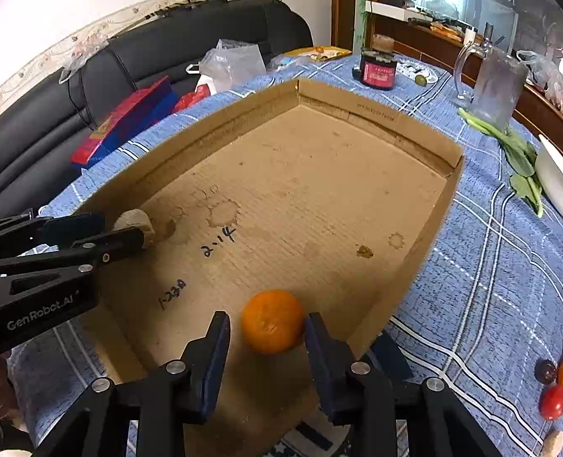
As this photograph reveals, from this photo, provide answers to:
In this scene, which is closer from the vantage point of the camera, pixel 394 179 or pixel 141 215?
pixel 141 215

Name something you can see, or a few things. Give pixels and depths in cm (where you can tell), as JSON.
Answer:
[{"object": "dark jar", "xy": [376, 73], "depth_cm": 32.3}, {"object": "orange mandarin", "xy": [273, 321], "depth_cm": 11.5}, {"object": "shallow cardboard box", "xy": [372, 106], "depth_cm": 23.3}, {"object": "white bowl", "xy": [560, 186]}, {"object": "beige block", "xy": [135, 220], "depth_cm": 15.8}, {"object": "glass pitcher", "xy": [493, 89]}]

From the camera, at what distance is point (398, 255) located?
0.167m

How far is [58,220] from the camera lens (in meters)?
0.127

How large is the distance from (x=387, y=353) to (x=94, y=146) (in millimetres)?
735

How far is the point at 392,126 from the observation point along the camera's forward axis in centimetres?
23.0

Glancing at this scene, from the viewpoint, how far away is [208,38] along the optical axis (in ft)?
2.688

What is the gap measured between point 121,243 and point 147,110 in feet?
2.002

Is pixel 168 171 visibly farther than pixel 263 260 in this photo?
Yes

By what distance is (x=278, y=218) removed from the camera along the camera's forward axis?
0.185 metres

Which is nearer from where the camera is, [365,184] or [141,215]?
[141,215]

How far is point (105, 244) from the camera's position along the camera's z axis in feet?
0.404

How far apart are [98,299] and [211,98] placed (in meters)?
0.297

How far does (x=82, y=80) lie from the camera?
617mm

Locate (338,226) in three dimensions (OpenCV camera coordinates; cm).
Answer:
(4.1, -0.2, 18.0)

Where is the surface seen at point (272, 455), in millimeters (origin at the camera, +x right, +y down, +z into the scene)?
(-2, 120, 96)

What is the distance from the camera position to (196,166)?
0.227 meters

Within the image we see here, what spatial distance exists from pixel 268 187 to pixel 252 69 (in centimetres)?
63.6
